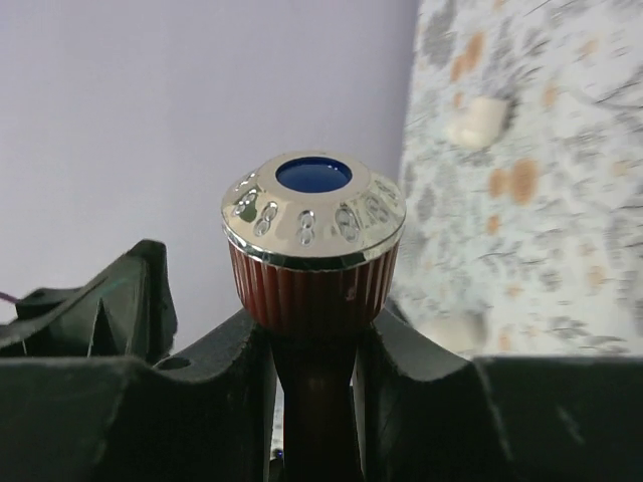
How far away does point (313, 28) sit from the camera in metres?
0.654

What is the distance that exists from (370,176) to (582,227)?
0.235 metres

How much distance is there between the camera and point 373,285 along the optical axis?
0.079m

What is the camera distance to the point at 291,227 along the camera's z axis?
7.1 cm

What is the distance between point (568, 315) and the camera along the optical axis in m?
0.263

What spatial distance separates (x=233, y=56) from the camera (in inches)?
25.72

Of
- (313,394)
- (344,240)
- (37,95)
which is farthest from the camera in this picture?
(37,95)

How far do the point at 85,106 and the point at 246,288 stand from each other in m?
0.720

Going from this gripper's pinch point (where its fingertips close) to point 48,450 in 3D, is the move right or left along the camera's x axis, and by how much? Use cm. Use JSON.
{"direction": "left", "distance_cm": 1.9}

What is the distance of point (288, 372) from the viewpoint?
0.095 m

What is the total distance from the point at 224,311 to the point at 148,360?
53.6cm

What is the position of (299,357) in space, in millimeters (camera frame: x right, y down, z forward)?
(-5, 27, 91)

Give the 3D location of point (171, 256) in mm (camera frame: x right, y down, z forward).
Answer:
(-273, 26, 723)

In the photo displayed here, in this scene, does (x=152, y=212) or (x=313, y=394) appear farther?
(x=152, y=212)

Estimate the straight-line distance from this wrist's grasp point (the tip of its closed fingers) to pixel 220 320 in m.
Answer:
0.654

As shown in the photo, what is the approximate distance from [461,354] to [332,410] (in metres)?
0.358

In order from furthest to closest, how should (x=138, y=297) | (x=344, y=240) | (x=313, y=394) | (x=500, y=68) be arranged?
1. (x=500, y=68)
2. (x=138, y=297)
3. (x=313, y=394)
4. (x=344, y=240)

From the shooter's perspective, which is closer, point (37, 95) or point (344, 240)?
point (344, 240)

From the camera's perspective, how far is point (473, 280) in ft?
1.299

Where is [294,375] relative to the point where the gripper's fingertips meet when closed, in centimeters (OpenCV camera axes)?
(-0.4, 1.4, -5.5)

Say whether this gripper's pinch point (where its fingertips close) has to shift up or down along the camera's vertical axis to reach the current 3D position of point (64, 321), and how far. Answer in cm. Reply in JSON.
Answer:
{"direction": "down", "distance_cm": 2.6}

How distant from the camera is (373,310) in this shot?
0.286 feet

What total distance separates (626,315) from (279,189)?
235 mm

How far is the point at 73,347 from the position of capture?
0.218 m

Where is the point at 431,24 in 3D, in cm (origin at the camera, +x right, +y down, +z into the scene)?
(15.7, -30.7, 55.0)

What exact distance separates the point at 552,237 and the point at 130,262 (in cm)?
27.8

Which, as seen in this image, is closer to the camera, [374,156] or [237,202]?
[237,202]
